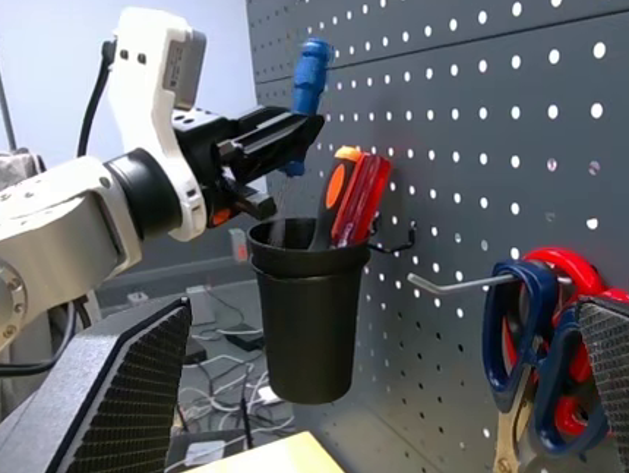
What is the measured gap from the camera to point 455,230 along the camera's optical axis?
0.326 m

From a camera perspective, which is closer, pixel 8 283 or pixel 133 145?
pixel 8 283

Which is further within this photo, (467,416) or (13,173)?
(13,173)

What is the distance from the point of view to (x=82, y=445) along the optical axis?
6.4 cm

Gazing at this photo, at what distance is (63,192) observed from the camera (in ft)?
0.899

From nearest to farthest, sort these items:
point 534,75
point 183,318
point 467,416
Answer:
point 183,318 → point 534,75 → point 467,416

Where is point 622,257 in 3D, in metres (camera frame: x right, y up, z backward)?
(0.122, -0.008, -0.224)

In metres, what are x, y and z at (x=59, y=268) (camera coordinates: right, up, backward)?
(-0.117, -0.015, -0.267)

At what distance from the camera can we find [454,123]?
0.311 m

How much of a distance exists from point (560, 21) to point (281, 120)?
6.60 inches

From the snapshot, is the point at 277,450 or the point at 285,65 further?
the point at 277,450

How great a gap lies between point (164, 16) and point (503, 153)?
17.4cm

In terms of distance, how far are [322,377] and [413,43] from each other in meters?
0.214

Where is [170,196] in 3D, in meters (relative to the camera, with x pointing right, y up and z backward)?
(-0.074, 0.020, -0.298)

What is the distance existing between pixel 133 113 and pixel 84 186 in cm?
4.5

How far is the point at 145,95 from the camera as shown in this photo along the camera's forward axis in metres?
0.285

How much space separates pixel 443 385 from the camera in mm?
371

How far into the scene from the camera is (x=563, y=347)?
0.233 m

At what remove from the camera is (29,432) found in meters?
0.064

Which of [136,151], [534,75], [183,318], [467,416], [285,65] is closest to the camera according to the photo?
[183,318]

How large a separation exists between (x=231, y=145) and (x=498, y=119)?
0.470 feet

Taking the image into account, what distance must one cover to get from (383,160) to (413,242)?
56 millimetres

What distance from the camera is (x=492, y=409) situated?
0.327m
